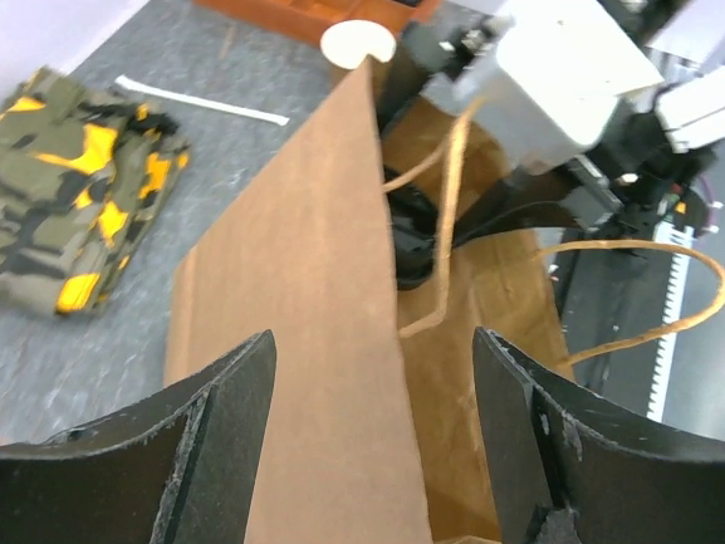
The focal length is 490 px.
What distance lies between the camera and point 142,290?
0.551m

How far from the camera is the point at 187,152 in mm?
637

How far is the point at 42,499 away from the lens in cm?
5.0

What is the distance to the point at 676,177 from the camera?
1.872ft

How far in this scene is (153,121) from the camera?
0.606 meters

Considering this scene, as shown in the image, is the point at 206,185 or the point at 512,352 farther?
the point at 206,185

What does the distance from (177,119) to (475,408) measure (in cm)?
55.6

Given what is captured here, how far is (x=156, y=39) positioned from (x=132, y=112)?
0.209 meters

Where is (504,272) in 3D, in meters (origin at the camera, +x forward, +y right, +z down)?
(0.325, 0.094, 0.000)

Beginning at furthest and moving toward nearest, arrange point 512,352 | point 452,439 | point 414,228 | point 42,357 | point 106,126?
point 106,126 → point 42,357 → point 452,439 → point 414,228 → point 512,352

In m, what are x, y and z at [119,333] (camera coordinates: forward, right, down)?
(0.527, -0.257, 0.066)

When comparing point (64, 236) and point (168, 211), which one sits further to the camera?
point (168, 211)

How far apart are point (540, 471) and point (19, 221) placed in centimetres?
62.1

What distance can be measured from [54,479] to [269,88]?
717mm

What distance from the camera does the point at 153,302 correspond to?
546 mm

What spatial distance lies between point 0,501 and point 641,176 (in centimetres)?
67.3

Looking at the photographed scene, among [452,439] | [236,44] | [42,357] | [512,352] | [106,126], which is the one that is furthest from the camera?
[236,44]

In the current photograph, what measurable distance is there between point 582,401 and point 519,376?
1.6 centimetres

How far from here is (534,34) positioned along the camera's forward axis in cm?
13.6

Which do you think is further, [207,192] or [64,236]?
[207,192]

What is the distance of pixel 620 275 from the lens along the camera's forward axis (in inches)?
22.85

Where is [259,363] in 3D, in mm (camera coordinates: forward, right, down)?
(131, -27, 24)

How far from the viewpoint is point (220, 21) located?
763mm
